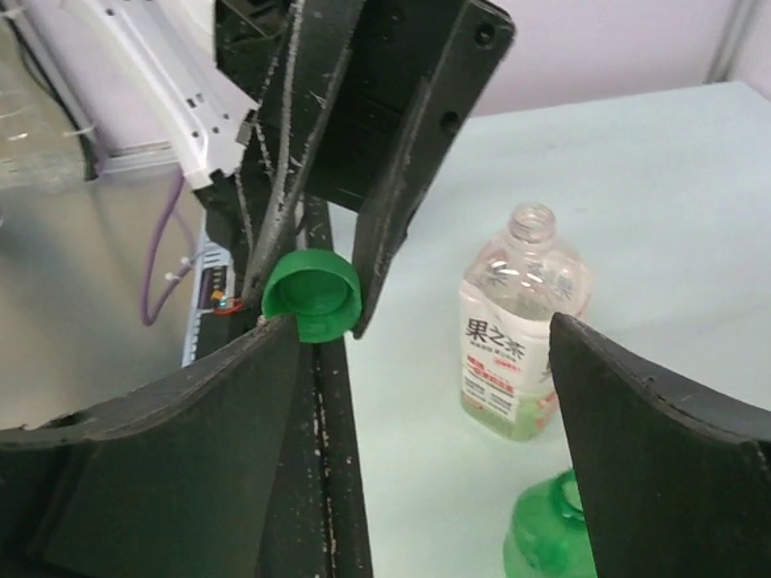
Input: Is it false or true that the green bottle at (547, 541) lies on the side of the green cap at (313, 285) opposite the left?
Output: true
Input: Would the green cap at (313, 285) have a bigger row number than the green bottle at (547, 541) in an image array where row 0 is the top?
Output: no
Input: Would pulling the green cap at (313, 285) toward the green bottle at (547, 541) mean dragging it to the left in the image?
Output: no
Input: With only the camera's flash as light, would the green cap at (313, 285) receive less flash light than the green bottle at (547, 541)?
Output: no
Input: If the robot must leave behind whichever item appears nearer the top of the photo, which of the green cap at (313, 285) or the green bottle at (547, 541) does it take?
Output: the green bottle
